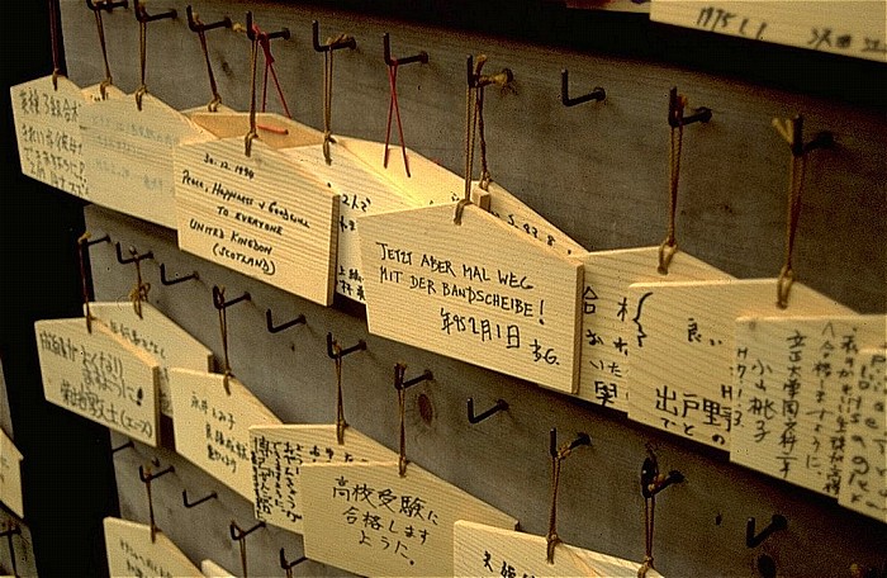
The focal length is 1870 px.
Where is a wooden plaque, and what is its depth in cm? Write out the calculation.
Position in the image: (453, 192)
Opposite edges: (344, 143), (584, 250)
Span in pixels = √((584 − 344)² + (250 − 143)²) = 263 px
True span ≈ 14.4 cm
Depth = focal length × true span / span in pixels = 1870 × 14.4 / 263 = 102.4 cm
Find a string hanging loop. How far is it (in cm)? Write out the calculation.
Position in the image: (793, 193)
Opposite edges: (783, 307), (801, 117)
Span in pixels = √((801 − 783)² + (307 − 117)²) = 191 px
True span ≈ 9.0 cm
Depth = focal length × true span / span in pixels = 1870 × 9.0 / 191 = 88.1 cm
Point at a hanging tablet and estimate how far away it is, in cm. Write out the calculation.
Position in the image: (474, 292)
Opposite edges: (360, 238), (578, 342)
Span in pixels = √((578 − 360)² + (342 − 238)²) = 242 px
True span ≈ 12.8 cm
Depth = focal length × true span / span in pixels = 1870 × 12.8 / 242 = 98.9 cm
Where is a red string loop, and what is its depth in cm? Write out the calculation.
Position in the image: (395, 114)
Opposite edges: (392, 65), (407, 176)
Span in pixels = √((407 − 392)² + (176 − 65)²) = 112 px
True span ≈ 6.3 cm
Depth = focal length × true span / span in pixels = 1870 × 6.3 / 112 = 105.2 cm
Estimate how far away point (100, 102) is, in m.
1.205
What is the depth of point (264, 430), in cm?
118.5
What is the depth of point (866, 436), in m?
0.869
